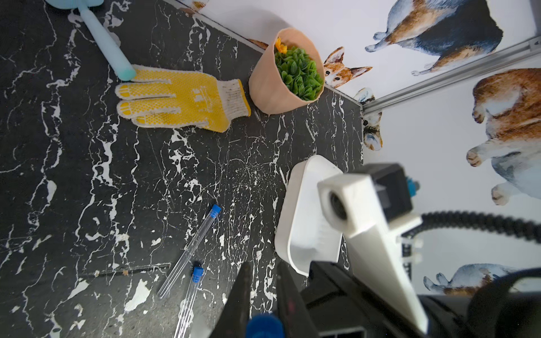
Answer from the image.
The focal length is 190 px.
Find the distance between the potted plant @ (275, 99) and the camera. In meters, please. About 0.37 meters
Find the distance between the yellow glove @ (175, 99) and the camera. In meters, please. About 0.33 meters
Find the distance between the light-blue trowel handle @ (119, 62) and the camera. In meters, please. About 0.28 meters
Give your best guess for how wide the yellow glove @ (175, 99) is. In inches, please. About 4 inches
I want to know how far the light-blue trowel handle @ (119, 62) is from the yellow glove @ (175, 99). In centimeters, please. About 9 centimeters
